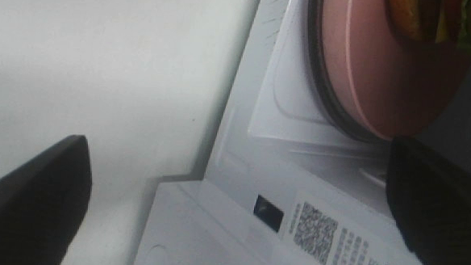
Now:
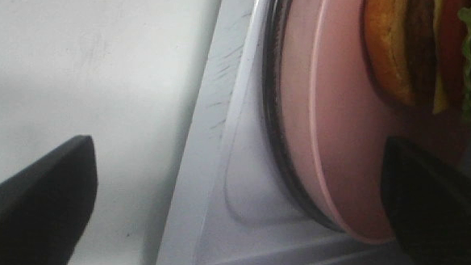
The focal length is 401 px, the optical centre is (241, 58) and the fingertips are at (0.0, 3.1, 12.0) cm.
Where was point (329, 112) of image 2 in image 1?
[359, 47]
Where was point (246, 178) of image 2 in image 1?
[289, 83]
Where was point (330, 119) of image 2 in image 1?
[359, 54]
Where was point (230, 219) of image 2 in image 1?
[275, 107]
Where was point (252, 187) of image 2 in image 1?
[292, 92]
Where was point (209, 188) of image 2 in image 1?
[264, 78]
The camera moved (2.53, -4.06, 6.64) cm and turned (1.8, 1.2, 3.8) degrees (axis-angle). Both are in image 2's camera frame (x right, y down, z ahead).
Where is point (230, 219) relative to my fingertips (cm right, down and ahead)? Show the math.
In image 1: (275, 107)
Lens distortion: small
With the camera's turn undone = (275, 107) rotated by (-1.8, -1.2, -3.8) degrees = (270, 118)
Parallax in y = 118 − 219 = -101 px
Pixels from centre = 118 − 58 = 60 px
Depth = (focal length × move down − pixels from centre × move ahead) / parallax = (401 × (-4.06) − 60 × 6.64) / (-101) = (-1628.06 − 398.4) / (-101) = -2026.46 / (-101) = 20.1 cm
Right of the camera = (x − centre x) × depth / focal length = (230 − 241) × 20.1 / 401 = -0.6 cm
Down from the camera = (y − centre y) × depth / focal length = (219 − 58) × 20.1 / 401 = 8.1 cm
Offset = (right, down, depth) − fingertips = (-0.6, 8.1, 20.1) − (0.0, 3.1, 12.0) = (-0.6, 5.0, 8.1) cm
Between the fingers? no
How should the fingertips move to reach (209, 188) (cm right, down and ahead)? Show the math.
In image 1: (264, 78)
Lens distortion: small
With the camera's turn undone = (264, 78) rotated by (-1.8, -1.2, -3.8) degrees = (257, 89)
Parallax in y = 89 − 188 = -99 px
Pixels from centre = 89 − 58 = 31 px
Depth = (focal length × move down − pixels from centre × move ahead) / parallax = (401 × (-4.06) − 31 × 6.64) / (-99) = (-1628.06 − 205.84) / (-99) = -1833.9 / (-99) = 18.5 cm
Right of the camera = (x − centre x) × depth / focal length = (209 − 241) × 18.5 / 401 = -1.5 cm
Down from the camera = (y − centre y) × depth / focal length = (188 − 58) × 18.5 / 401 = 6.0 cm
Offset = (right, down, depth) − fingertips = (-1.5, 6.0, 18.5) − (0.0, 3.1, 12.0) = (-1.5, 2.9, 6.5) cm
Between the fingers? no
